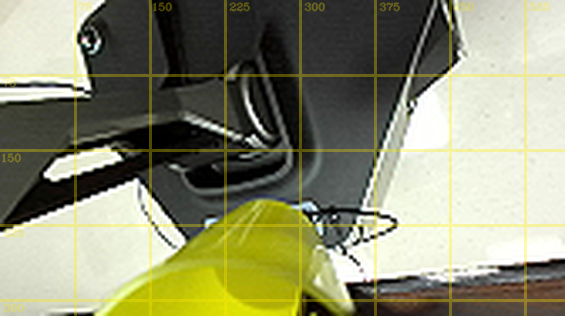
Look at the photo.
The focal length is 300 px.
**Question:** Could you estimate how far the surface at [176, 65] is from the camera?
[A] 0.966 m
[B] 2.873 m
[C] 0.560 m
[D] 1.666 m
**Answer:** [C] 0.560 m

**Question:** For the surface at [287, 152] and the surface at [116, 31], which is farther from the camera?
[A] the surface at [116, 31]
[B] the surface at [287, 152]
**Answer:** [A] the surface at [116, 31]

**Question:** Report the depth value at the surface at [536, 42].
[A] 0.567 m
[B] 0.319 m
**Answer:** [A] 0.567 m

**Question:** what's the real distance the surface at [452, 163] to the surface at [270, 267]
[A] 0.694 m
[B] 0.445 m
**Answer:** [A] 0.694 m

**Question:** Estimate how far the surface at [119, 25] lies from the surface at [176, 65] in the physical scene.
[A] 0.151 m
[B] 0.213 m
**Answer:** [A] 0.151 m

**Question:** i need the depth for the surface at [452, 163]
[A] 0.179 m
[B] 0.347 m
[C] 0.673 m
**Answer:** [C] 0.673 m

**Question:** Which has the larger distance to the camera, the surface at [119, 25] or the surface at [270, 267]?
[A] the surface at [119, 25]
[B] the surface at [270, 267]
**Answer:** [A] the surface at [119, 25]

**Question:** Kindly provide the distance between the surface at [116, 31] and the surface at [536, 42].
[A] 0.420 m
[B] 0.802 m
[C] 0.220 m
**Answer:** [B] 0.802 m

